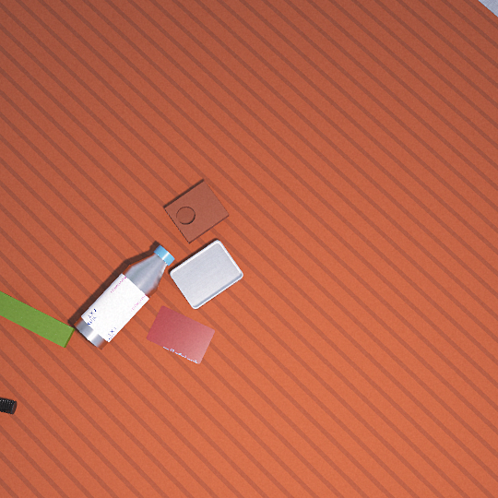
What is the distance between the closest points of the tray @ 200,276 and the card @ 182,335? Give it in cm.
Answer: 1.4 centimetres
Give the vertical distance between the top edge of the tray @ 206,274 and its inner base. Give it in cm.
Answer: 1.6 centimetres
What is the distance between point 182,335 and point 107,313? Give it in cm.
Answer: 11.7 centimetres
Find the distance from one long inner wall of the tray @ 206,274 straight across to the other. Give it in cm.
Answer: 6.3 centimetres
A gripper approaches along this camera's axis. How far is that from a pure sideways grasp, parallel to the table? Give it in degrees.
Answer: 80 degrees
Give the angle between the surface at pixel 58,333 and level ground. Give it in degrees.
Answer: 0 degrees
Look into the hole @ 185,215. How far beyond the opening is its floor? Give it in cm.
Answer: 0.9 centimetres
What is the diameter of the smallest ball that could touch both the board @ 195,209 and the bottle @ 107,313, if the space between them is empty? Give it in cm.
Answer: 3.3 centimetres
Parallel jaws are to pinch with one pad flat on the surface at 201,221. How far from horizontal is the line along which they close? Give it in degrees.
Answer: 90 degrees
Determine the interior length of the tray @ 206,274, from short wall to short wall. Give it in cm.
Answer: 8.5 centimetres
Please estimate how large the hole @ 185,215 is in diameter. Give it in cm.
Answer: 2.8 centimetres
